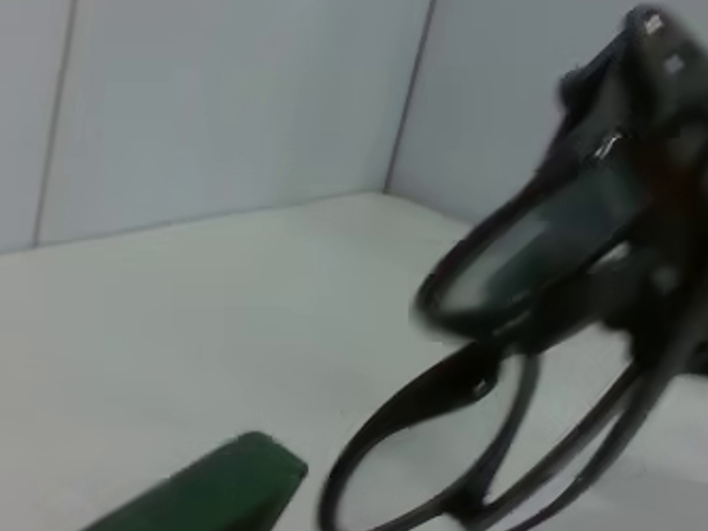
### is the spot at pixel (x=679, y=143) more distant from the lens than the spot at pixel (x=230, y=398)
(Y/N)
N.

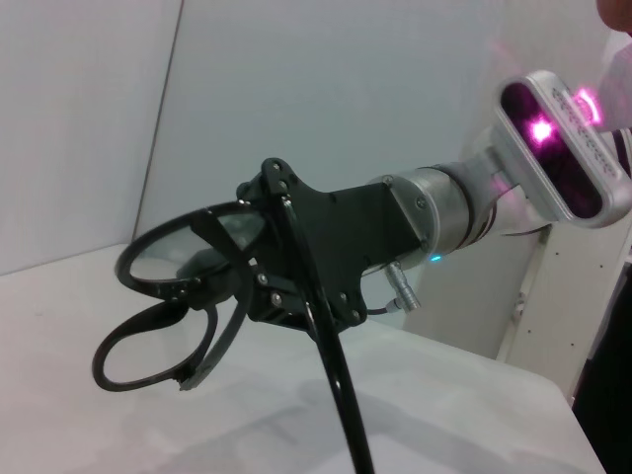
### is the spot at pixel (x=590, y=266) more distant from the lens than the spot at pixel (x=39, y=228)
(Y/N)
Y.

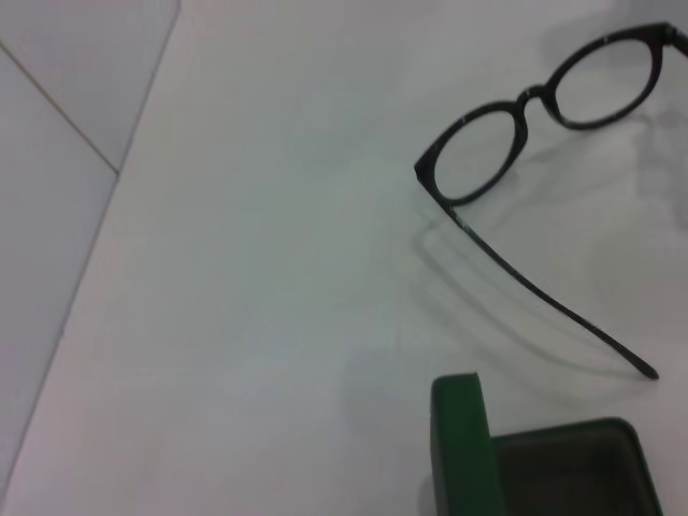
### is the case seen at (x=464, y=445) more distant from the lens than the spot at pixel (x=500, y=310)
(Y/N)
N.

